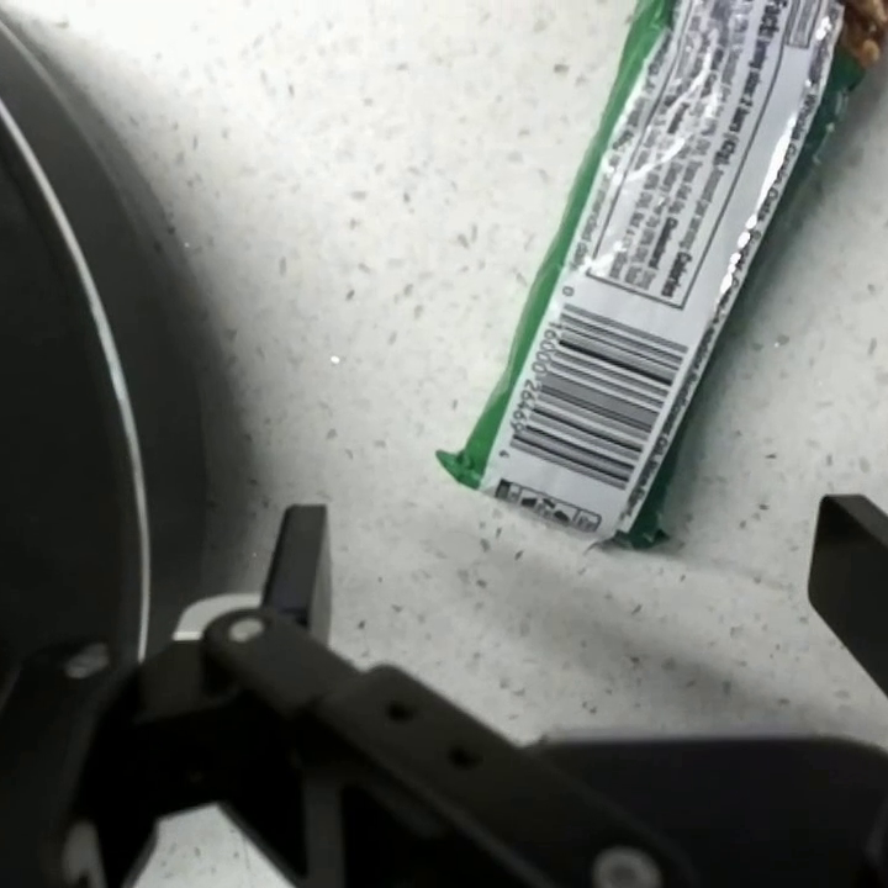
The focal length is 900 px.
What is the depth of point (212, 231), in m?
0.217
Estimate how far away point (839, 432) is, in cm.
19.3
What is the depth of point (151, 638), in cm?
17.7
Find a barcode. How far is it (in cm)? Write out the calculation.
Location: (606, 368)
Opposite edges: (567, 468), (623, 325)
Size in the image = sqrt((623 - 567)^2 + (468 - 325)^2) = 154 px
True size ≈ 3.1 cm
Depth = focal length * true size / size in the image = 900 * 3.1 / 154 = 18.1 cm
